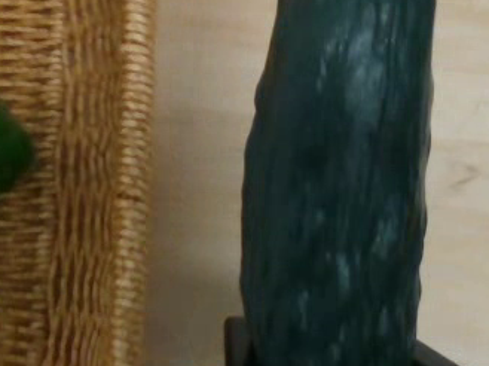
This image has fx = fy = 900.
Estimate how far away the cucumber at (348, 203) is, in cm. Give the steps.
True span ≈ 3.1 cm
Endpoints: (242, 199), (423, 207)
Span in pixels = √((423 - 242)² + (207 - 199)²) = 181 px
Depth = focal length · true span / span in pixels = 900 · 3.1 / 181 = 15.4 cm
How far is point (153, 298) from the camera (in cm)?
32.3
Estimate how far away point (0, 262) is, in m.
0.326
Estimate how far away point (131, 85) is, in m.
0.255
